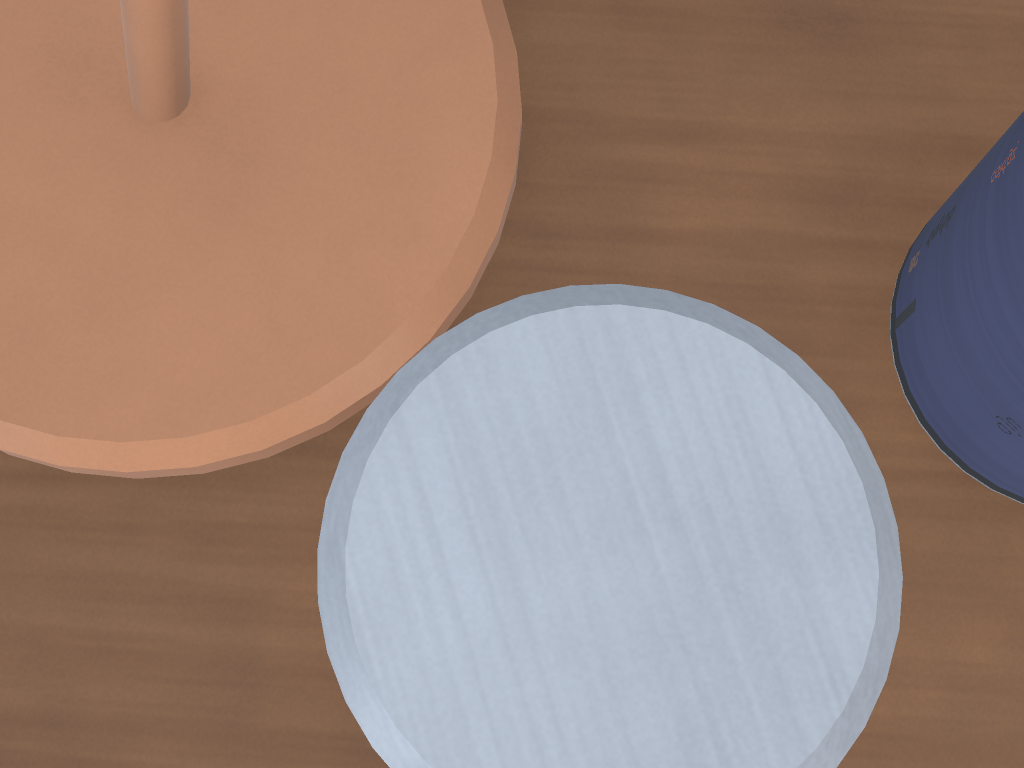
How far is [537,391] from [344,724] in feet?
0.405

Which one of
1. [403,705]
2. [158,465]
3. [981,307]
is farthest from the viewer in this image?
[158,465]

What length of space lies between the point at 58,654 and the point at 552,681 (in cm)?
14.6

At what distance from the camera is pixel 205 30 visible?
288mm

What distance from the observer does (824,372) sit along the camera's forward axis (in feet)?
0.952

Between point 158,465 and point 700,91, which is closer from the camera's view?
point 158,465

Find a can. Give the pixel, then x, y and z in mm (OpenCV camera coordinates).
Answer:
[609, 546], at (12, 20, 172)

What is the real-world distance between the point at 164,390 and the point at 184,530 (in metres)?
0.031

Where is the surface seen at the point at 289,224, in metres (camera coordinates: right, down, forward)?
(-0.045, -0.032, 0.278)

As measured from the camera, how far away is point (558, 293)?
182 millimetres

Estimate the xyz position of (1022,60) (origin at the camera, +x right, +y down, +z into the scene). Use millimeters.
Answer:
(112, -71, 306)

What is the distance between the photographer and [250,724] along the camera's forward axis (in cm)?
27.4

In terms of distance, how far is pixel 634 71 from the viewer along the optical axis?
1.002 ft

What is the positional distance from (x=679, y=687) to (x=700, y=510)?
22 mm

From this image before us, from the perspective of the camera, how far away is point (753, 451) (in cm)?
17.5

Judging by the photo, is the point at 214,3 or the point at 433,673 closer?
the point at 433,673

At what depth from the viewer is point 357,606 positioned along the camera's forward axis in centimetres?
17.0

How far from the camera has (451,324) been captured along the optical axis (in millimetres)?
292
